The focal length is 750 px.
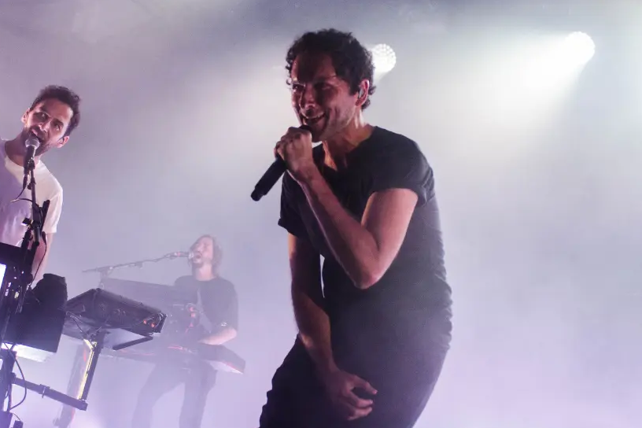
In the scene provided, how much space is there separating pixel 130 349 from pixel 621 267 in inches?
197

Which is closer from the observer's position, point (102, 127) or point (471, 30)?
point (471, 30)

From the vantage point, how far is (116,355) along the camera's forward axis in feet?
20.9

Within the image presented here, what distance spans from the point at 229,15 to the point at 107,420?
5.18 m

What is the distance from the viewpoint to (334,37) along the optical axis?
83.4 inches

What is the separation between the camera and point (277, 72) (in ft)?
33.7

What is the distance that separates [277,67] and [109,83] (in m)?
2.54

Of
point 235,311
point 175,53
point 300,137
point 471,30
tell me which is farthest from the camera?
point 175,53

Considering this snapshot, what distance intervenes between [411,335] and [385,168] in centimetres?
41

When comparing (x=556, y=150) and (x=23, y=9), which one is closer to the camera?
(x=556, y=150)

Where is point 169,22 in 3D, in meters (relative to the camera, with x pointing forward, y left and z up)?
(9.45, 1.95, 2.47)

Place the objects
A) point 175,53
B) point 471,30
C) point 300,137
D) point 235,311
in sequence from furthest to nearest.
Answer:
point 175,53
point 471,30
point 235,311
point 300,137

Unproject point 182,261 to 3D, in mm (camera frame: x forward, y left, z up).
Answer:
(10446, 1944, -669)

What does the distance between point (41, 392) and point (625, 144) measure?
256 inches

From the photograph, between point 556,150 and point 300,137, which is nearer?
point 300,137

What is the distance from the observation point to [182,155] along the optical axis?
1054 cm

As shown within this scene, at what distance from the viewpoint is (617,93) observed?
817 cm

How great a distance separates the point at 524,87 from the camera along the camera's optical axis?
8.90 meters

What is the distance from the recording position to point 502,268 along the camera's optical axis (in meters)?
8.70

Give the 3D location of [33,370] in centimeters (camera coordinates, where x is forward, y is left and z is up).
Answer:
(888, 346, -188)

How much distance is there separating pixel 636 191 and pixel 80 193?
7.24 meters

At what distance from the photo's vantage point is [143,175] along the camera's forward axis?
10.6 meters

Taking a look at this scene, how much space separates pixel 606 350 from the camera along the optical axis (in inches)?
305
